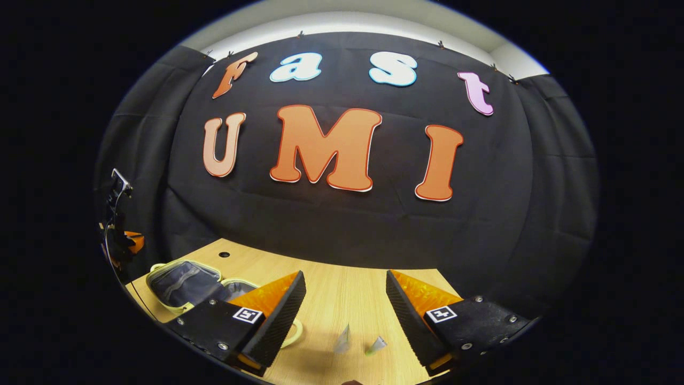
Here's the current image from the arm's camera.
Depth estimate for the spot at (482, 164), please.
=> Around 47cm.
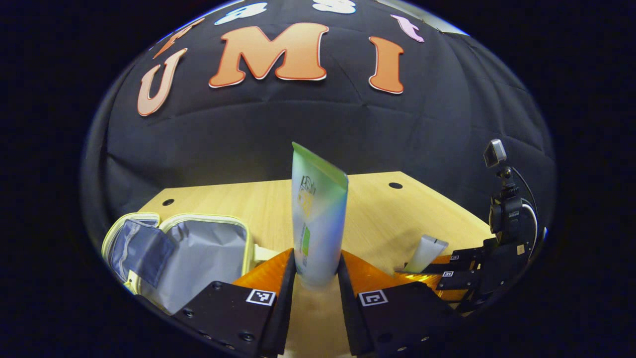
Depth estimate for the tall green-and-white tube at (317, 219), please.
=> Around 9cm.
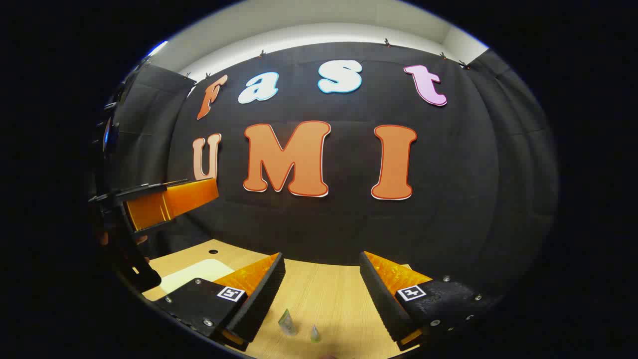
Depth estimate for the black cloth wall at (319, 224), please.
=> Around 59cm.
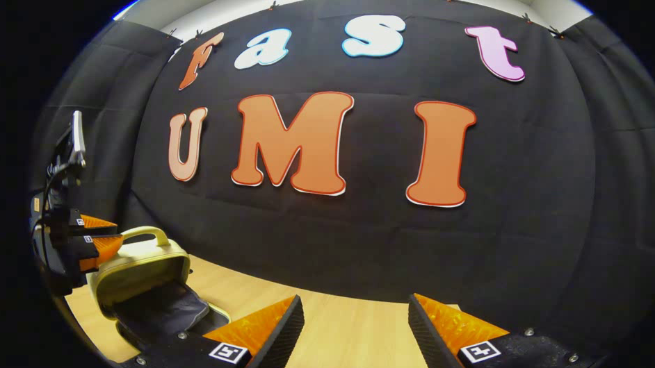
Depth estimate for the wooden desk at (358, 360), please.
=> Around 35cm.
